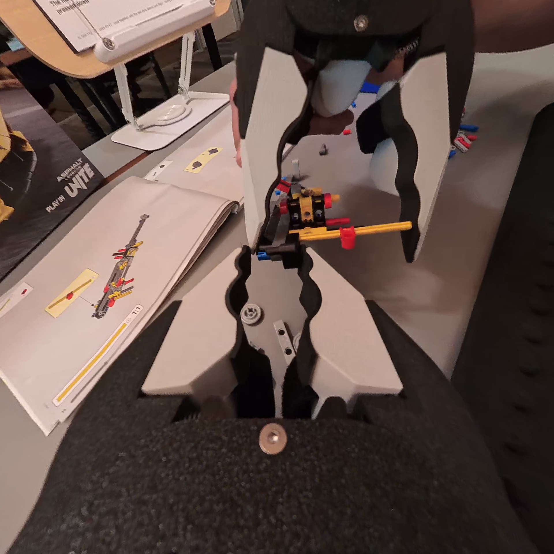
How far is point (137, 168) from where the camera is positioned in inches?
15.17

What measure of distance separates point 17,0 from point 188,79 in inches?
10.46

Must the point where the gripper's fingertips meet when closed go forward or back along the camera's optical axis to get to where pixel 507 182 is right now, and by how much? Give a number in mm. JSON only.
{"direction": "forward", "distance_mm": 84}

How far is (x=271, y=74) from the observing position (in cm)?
11.2

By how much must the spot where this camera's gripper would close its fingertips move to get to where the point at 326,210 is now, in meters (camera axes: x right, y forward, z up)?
(0.055, 0.107, 0.060)

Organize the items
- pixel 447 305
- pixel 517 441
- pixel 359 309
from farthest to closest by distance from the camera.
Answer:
pixel 447 305
pixel 517 441
pixel 359 309

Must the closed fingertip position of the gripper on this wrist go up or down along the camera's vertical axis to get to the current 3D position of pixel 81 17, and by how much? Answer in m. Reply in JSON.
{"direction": "up", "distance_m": 0.303}

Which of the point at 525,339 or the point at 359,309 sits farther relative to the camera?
the point at 525,339

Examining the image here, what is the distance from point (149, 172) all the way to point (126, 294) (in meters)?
0.224

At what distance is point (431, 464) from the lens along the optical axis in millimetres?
46

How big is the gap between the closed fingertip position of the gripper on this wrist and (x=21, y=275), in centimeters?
33.6

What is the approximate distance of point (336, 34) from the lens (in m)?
0.105

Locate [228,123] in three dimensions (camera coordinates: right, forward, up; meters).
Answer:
(-0.087, 0.417, 0.275)

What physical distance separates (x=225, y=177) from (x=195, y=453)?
0.329 meters

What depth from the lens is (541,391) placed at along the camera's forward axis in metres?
0.125

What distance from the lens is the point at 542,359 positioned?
5.25 inches

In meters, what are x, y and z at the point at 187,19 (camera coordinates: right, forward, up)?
(-0.135, 0.349, 0.386)

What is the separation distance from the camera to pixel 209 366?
69 mm

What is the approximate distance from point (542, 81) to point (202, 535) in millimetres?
581

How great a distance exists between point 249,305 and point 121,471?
0.159 meters

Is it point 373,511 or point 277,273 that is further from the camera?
point 277,273

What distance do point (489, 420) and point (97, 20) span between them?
0.552 m

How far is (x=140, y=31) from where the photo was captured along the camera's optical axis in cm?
31.2

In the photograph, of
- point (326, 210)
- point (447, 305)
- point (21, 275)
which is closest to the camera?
point (447, 305)

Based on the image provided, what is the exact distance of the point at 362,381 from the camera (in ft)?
0.213

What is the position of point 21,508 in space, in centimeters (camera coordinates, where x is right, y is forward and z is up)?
(-16.7, 15.2, -15.2)

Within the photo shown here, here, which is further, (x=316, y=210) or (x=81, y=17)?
(x=81, y=17)
